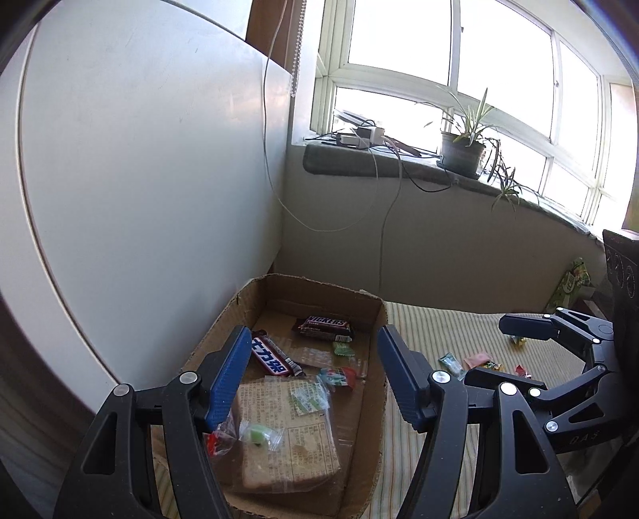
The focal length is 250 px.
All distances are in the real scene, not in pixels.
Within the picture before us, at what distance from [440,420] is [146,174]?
0.244 meters

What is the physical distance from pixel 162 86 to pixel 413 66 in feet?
4.648

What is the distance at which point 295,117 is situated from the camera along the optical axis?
1.884ft

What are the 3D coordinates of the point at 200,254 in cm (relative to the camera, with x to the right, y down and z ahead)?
(-14.6, -1.3, 29.2)

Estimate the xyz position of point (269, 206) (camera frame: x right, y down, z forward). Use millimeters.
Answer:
(-106, -138, 556)

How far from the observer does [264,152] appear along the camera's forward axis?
44.8 cm

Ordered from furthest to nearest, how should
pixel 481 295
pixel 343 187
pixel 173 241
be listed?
pixel 481 295 > pixel 343 187 > pixel 173 241

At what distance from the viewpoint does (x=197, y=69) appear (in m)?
0.174

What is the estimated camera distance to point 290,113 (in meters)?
0.550

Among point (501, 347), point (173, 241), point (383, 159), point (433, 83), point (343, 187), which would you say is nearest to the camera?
point (173, 241)

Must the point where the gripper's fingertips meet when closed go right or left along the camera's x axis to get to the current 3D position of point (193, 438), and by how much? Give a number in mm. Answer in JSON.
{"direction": "left", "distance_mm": 32}

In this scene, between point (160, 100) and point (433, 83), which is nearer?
point (160, 100)

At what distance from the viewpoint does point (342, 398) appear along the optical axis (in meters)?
0.234

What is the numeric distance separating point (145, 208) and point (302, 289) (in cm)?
21.1

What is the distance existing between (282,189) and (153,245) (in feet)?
1.615

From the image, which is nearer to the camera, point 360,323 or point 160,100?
point 160,100

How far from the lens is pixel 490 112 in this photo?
0.962 meters

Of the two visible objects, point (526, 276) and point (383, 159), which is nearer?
point (383, 159)

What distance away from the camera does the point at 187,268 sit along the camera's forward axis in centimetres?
26.3

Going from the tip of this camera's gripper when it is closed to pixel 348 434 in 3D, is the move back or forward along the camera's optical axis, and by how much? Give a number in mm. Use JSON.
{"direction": "forward", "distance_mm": 67}

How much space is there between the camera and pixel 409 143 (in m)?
1.193

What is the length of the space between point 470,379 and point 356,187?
58.1 centimetres

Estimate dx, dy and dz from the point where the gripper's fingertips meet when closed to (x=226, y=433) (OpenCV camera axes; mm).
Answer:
(-67, 94, 17)

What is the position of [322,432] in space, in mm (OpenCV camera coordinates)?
(7, 134, 163)

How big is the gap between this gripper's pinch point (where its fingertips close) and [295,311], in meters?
0.206

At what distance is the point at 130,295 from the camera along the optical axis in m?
0.169

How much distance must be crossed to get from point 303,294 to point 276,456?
0.207 metres
